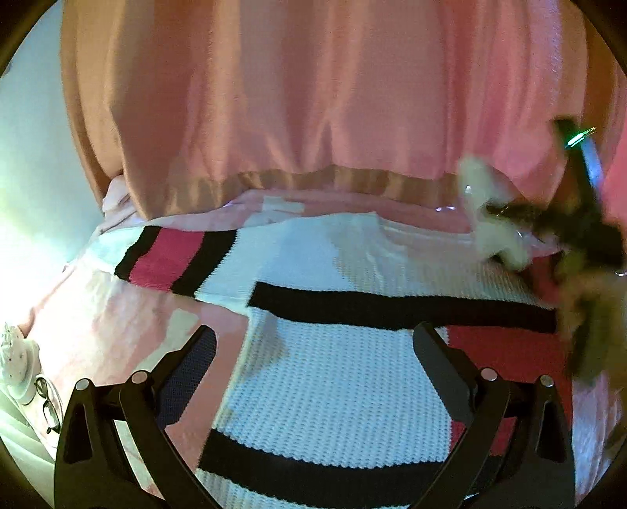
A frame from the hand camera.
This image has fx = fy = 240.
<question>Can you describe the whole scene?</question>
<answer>A knit garment lies spread over a pale pink and white patterned cover, with a pink curtain hanging behind it. Two black gripper fingers reach in from the bottom, and another dark, blurry device is at the right. A white object and a pair of glasses sit near the left edge.</answer>
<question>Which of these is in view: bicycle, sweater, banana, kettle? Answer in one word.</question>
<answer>Sweater</answer>
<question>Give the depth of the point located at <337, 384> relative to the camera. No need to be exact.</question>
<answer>Looking through the camera, the point located at <337, 384> is about 0.21 meters away.</answer>
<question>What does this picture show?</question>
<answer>A white knit sweater with black and red bands is spread out on a bed in front of a pink curtain, with black gripper fingers in the foreground.</answer>
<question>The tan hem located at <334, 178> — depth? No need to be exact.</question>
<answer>The tan hem located at <334, 178> appears at a camera distance of 0.40 meters.</answer>
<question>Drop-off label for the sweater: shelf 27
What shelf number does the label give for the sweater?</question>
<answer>Shelf 27</answer>
